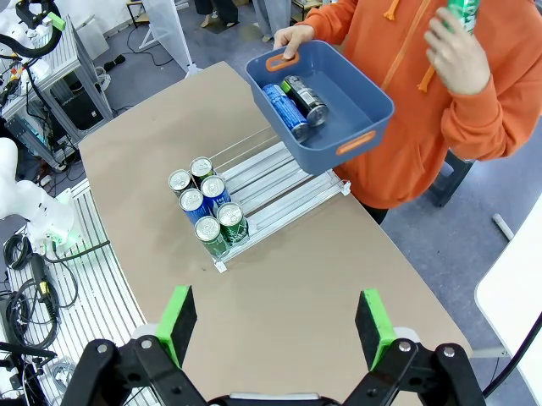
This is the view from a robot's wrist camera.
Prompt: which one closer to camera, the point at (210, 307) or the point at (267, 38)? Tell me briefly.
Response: Should be the point at (210, 307).

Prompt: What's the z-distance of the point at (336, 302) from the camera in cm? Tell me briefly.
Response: 65.4 cm.

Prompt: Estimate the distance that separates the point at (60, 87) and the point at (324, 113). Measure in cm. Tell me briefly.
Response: About 222.8 cm apart.

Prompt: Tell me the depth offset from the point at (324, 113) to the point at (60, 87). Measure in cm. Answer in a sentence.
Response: The point at (60, 87) is 122.8 cm farther back.

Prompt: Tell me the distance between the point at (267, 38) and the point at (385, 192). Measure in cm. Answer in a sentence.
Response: They're about 216.6 cm apart.

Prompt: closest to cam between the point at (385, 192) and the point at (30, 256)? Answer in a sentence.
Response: That's the point at (385, 192).

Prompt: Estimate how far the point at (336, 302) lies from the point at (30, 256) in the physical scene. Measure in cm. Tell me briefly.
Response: Roughly 99.5 cm in a straight line.

